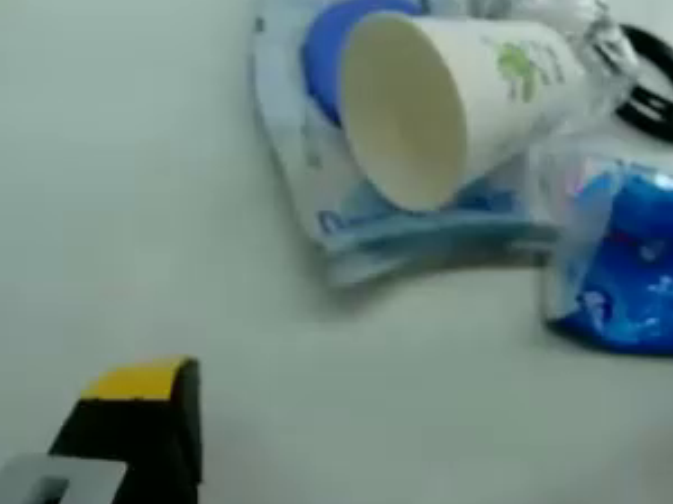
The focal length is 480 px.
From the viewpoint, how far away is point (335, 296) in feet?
0.593

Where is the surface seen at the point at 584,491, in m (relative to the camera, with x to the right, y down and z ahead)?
(0.089, 0.101, 0.154)

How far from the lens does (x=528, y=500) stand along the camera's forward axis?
152mm

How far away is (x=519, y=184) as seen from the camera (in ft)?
0.645

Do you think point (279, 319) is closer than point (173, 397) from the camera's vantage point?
No

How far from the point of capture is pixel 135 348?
16.3 cm

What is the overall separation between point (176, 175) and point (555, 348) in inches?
6.78

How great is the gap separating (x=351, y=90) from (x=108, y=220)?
11.3 cm

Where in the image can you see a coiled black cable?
[669, 86]

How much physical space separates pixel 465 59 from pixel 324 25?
4.51 inches

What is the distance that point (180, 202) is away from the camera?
18.9 cm

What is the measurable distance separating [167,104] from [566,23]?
20.3cm

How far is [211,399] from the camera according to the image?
6.30 inches

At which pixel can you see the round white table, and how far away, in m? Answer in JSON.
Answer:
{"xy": [41, 86], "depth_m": 0.203}

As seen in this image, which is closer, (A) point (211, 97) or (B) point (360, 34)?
(B) point (360, 34)

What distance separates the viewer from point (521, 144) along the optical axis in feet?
0.541

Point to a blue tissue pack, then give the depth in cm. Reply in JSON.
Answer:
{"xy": [669, 260], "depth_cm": 18.3}

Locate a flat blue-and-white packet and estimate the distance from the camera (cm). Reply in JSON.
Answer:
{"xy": [335, 146], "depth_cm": 19.9}

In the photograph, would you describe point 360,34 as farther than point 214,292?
No

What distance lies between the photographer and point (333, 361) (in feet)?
0.559

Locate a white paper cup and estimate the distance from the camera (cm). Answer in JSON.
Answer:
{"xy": [456, 97], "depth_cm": 13.1}

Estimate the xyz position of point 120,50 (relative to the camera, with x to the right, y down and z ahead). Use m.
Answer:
(-0.120, -0.097, 0.218)
